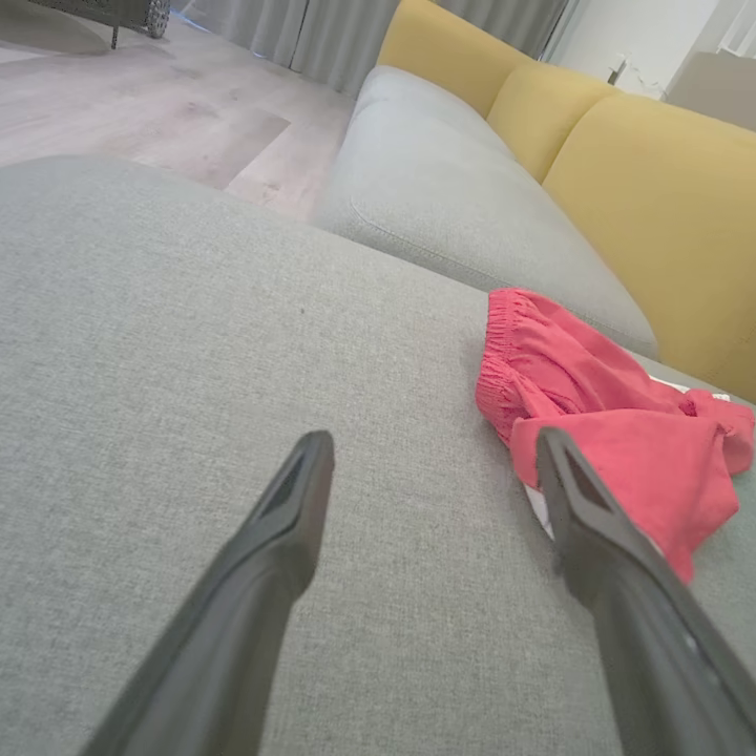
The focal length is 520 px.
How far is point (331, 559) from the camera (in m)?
0.213
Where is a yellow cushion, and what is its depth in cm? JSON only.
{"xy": [736, 227], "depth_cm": 79.8}
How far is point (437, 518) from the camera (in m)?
0.249
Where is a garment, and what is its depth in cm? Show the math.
Position in the image: (662, 437)
Endpoints: (481, 366), (737, 505)
Size in the image = √((737 − 481)² + (505 − 366)²) = 291 px
Real size ≈ 17.8 cm
Distance from the camera = focal length × real size ÷ size in the image = 520 × 17.8 ÷ 291 = 31.8 cm
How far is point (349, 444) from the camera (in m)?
0.261
